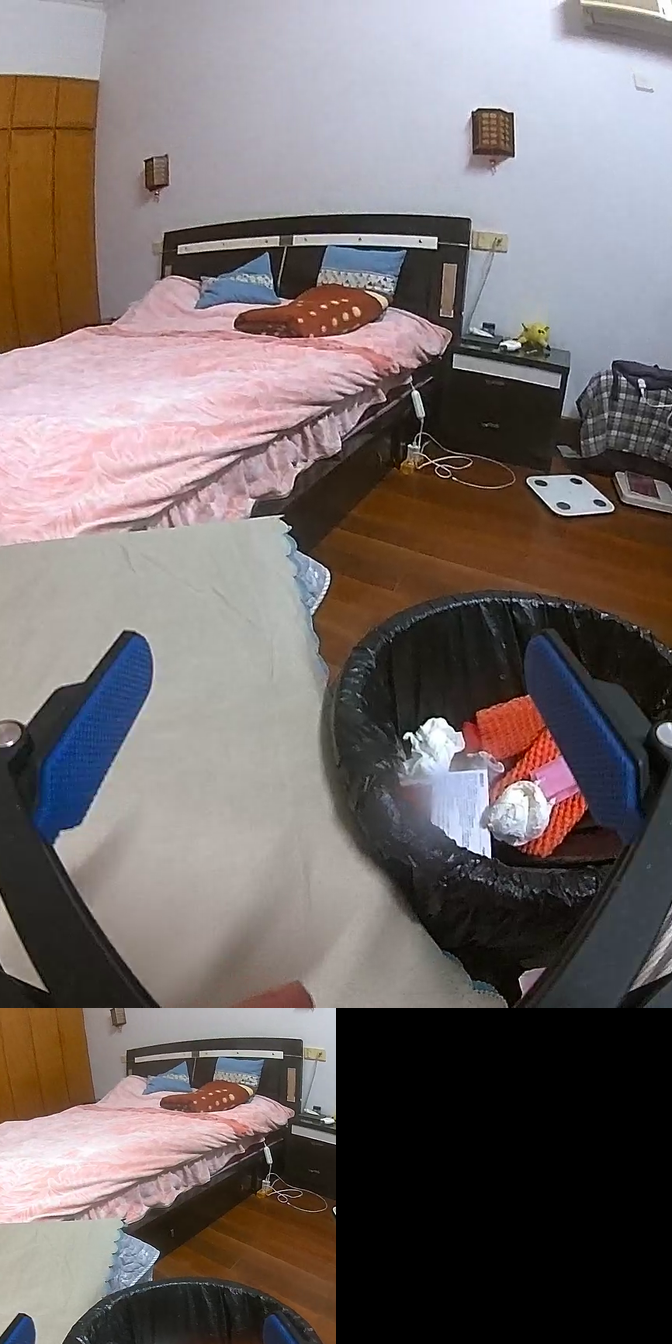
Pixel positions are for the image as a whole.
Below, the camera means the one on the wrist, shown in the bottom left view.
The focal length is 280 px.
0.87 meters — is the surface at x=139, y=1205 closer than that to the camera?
nope
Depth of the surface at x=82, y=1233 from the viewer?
Maybe 0.6 meters.
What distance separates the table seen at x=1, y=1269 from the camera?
0.5 meters.
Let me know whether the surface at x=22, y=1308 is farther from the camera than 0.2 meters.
yep
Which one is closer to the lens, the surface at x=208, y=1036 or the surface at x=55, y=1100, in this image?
It looks like the surface at x=208, y=1036 is nearer.
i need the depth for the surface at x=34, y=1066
Around 3.1 meters.
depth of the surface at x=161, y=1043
Somewhere near 2.7 meters.
